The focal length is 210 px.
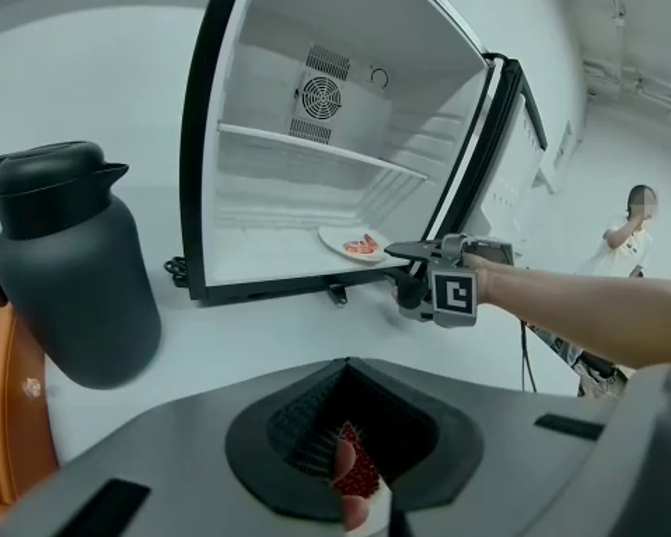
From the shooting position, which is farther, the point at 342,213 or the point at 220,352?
the point at 342,213

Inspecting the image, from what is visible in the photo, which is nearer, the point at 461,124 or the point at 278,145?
the point at 461,124

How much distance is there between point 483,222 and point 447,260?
0.18 m

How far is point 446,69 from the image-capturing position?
0.27 m

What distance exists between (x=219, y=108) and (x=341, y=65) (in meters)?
0.33

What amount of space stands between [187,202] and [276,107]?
0.892ft

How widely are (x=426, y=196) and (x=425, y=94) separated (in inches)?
8.61

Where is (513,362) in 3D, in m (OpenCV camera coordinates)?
(0.356, 0.196, 0.333)

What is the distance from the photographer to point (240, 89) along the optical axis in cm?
26.9

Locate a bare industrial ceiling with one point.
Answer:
[647,53]

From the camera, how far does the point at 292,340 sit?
280 millimetres

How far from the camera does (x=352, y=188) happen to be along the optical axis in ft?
1.66

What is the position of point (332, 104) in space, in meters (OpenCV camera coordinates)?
(-0.007, -0.326, 0.354)

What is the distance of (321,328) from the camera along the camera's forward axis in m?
0.31

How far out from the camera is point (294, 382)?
0.08 m

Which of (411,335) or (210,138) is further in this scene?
(411,335)

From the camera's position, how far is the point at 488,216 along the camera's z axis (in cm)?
34.0

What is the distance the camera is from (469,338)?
368 mm
